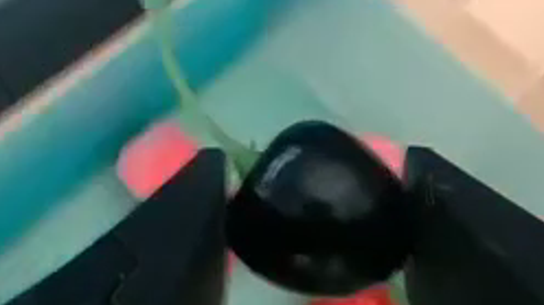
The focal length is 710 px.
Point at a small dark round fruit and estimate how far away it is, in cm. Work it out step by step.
Pixel: (319, 207)
Endpoints: (279, 284), (372, 151)
Apparent span = sqrt((372 - 279)^2 + (284 - 151)^2) = 162 px
Actual span: about 2.3 cm
Depth = focal length * actual span / apparent span = 710 * 2.3 / 162 = 10.1 cm
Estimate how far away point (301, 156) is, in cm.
10.1
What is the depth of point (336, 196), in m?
0.098
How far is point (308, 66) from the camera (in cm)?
30.7
